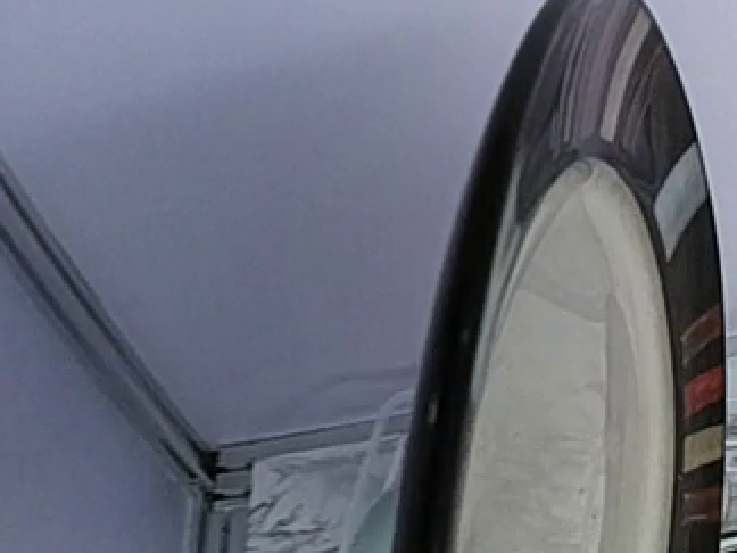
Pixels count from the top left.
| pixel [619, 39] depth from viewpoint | 131 mm |
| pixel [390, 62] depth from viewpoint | 456 mm |
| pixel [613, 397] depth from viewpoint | 174 mm |
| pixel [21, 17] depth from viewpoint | 430 mm |
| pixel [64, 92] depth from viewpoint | 467 mm |
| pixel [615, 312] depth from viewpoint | 171 mm |
